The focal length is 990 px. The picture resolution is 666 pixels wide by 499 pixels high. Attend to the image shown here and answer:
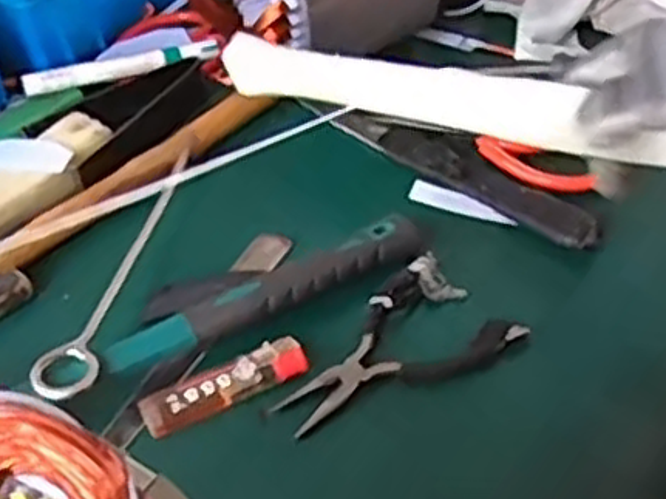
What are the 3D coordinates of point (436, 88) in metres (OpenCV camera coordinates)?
(0.054, -0.083, 0.512)

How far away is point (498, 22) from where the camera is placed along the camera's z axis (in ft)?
2.34

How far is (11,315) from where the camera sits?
1.871 ft

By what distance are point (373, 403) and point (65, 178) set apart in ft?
0.81

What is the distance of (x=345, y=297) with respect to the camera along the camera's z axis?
0.55 metres

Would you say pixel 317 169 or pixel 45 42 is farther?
pixel 45 42

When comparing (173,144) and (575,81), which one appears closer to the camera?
(575,81)

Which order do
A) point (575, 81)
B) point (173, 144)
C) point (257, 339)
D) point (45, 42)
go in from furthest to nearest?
point (45, 42), point (173, 144), point (257, 339), point (575, 81)

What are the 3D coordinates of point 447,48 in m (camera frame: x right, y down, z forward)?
(0.082, -0.144, 0.709)

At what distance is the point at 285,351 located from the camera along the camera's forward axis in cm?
51.5

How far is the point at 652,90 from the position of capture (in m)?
0.42

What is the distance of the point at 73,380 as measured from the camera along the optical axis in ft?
1.61

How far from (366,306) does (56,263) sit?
0.19 meters

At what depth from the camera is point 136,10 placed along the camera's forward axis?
2.469 feet

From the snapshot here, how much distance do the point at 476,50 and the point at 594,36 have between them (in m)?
0.08

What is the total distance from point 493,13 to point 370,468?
14.63 inches

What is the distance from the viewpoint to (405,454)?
0.51m

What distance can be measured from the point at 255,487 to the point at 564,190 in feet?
0.85

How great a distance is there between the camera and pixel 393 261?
0.55m

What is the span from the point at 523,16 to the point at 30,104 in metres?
0.35

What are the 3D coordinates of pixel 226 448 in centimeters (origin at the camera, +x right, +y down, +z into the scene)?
(-5.2, 9.8, 48.7)

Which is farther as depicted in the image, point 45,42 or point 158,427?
point 45,42

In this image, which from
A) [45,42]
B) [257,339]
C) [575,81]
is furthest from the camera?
[45,42]
